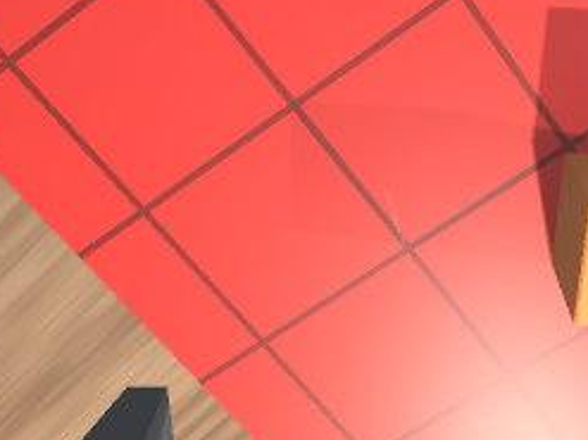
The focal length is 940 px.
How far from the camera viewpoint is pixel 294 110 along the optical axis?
0.28 m

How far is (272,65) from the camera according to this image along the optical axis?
274 millimetres

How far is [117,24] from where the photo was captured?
0.27m

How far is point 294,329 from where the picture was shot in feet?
1.02

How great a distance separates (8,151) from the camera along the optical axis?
29.2cm

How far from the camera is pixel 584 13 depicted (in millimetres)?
259
